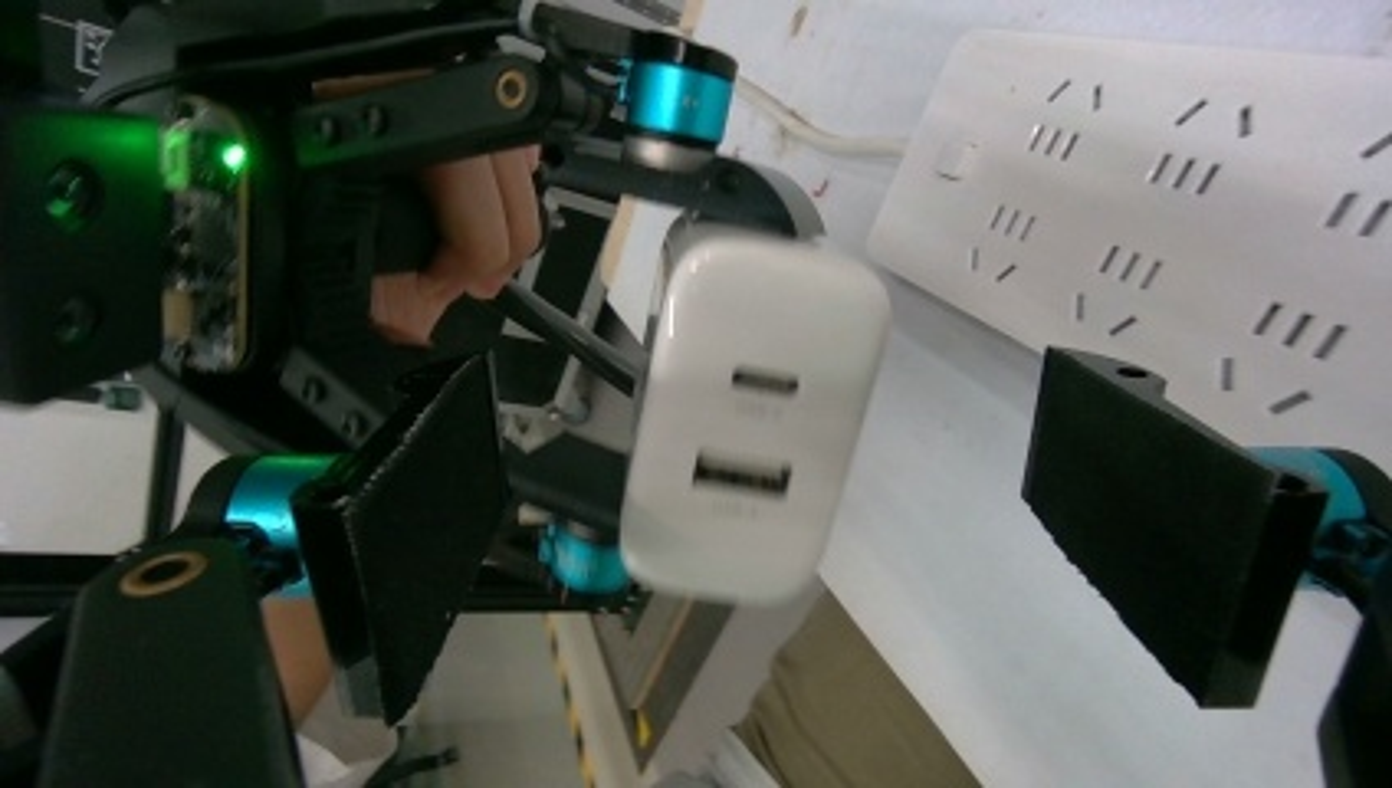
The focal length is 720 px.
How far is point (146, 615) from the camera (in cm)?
5.7
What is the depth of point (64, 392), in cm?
11.5
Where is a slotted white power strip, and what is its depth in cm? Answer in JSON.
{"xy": [1137, 205], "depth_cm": 18.6}
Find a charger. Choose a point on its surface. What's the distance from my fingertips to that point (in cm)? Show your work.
Where the fingertips would meet: at (751, 435), depth ≈ 11.2 cm
Charger: at (769, 326), depth ≈ 9.9 cm
Ahead = object depth − fingertip depth = 9.9 − 11.2 = -1.3 cm
Right of the fingertips ≈ 0.2 cm
Down from the fingertips ≈ -1.6 cm
Straight-line distance = √(ahead² + right² + down²) = √((-1.3)² + 0.2² + (-1.6)²) = 2.1 cm
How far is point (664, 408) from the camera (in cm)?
10.4
